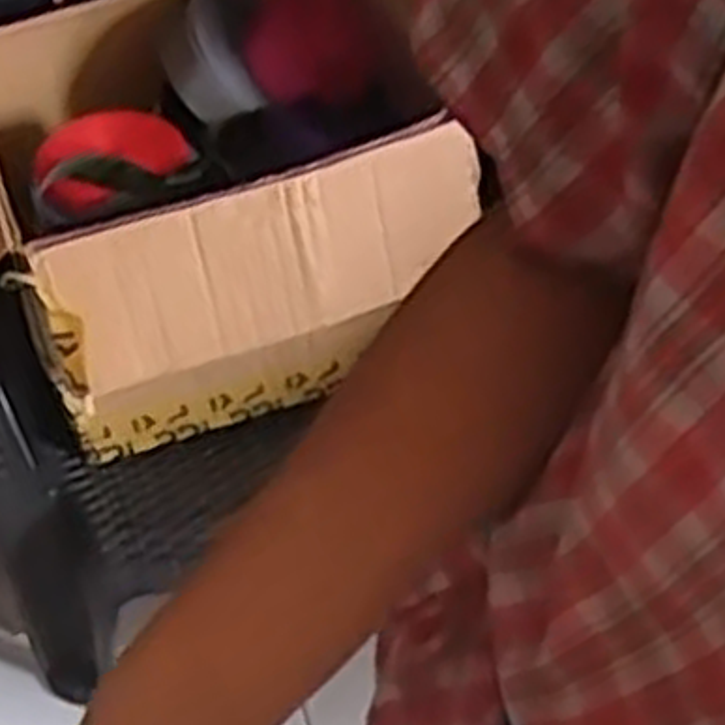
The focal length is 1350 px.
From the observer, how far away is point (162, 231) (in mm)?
1021

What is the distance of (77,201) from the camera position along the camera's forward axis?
3.564 feet

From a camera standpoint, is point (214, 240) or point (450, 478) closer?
point (450, 478)

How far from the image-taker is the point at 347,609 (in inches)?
15.86

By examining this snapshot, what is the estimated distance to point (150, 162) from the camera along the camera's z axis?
1110mm

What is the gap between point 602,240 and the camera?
1.331 feet

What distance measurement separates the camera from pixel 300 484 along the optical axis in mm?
417

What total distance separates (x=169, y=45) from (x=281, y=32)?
0.118 m

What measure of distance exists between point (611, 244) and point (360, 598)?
12.8 cm

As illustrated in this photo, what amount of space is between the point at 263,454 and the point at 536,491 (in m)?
0.792

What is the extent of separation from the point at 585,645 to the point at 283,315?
2.306 feet

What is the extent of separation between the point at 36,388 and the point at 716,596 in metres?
0.897

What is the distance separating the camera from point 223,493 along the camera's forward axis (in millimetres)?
1184

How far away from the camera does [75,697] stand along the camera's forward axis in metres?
1.387

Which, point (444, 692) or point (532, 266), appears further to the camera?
point (444, 692)

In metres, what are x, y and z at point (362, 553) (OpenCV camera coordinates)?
(0.000, 0.058, 0.409)

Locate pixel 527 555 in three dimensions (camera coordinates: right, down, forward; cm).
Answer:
(5.3, 6.2, 43.9)

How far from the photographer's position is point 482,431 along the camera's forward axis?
421 millimetres

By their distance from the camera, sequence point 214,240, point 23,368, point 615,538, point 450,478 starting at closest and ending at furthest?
point 615,538
point 450,478
point 214,240
point 23,368

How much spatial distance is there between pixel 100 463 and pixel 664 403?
92.7 cm

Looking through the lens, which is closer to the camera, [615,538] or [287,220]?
[615,538]

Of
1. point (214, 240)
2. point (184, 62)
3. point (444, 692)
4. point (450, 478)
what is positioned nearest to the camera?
point (450, 478)

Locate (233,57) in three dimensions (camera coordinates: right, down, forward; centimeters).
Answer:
(-11.3, -26.4, 118.3)
